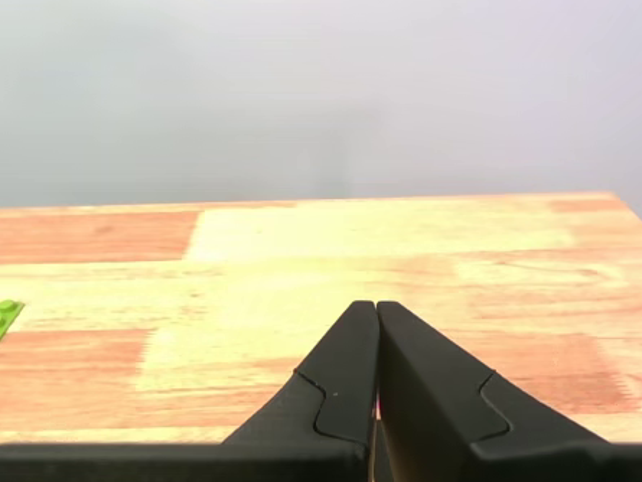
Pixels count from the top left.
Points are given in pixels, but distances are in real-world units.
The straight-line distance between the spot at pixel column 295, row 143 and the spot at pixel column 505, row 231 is sixty-three centimetres.
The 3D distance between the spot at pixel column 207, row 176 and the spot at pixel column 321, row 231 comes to sixty-five centimetres.
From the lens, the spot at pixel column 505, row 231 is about forty-five centimetres away.
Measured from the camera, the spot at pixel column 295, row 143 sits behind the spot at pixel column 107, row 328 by sixty-six centimetres.
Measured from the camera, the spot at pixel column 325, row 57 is ninety-four centimetres away.
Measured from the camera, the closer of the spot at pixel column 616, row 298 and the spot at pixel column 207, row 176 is the spot at pixel column 616, row 298.
